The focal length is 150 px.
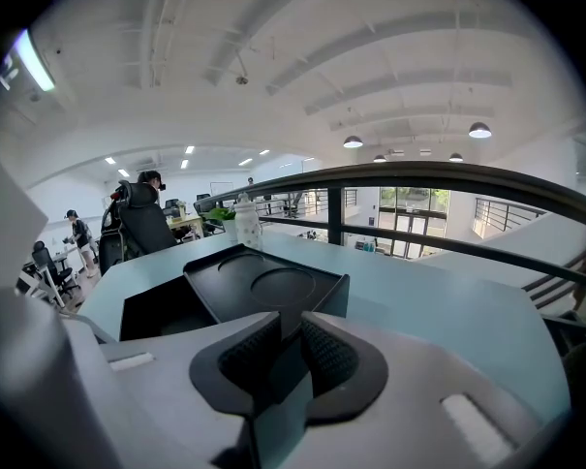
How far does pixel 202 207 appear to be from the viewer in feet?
9.373

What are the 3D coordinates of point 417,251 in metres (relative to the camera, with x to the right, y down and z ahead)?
(5.277, 0.662, 5.157)

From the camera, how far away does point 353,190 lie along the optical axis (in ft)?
22.872

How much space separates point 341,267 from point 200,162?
23.465 ft

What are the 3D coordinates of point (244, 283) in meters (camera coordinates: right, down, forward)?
(-0.056, 0.057, 0.161)

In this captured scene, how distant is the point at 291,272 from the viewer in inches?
6.90

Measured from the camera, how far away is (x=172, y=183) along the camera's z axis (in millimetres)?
4932

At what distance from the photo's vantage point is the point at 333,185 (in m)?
0.564

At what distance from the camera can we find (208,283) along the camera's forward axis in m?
0.163

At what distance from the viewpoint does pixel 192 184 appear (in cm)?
542.0

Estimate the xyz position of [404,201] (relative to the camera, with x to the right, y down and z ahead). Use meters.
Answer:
(4.995, -1.533, 5.697)

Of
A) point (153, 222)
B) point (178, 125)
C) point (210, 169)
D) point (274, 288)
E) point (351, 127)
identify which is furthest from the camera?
point (210, 169)

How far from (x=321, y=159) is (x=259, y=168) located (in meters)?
3.002

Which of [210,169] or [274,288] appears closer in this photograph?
[274,288]

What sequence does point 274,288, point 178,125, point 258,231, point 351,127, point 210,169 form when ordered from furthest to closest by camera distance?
point 210,169 → point 351,127 → point 178,125 → point 258,231 → point 274,288

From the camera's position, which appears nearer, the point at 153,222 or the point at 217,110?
the point at 153,222

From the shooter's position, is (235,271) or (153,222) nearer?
(235,271)

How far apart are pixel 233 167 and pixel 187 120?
4189 millimetres

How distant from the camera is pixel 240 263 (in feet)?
0.686

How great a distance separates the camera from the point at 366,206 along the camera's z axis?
6982 millimetres

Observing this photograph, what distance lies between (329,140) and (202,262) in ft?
20.521

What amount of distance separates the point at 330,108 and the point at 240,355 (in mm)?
5537

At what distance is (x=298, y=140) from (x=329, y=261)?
4.789 meters
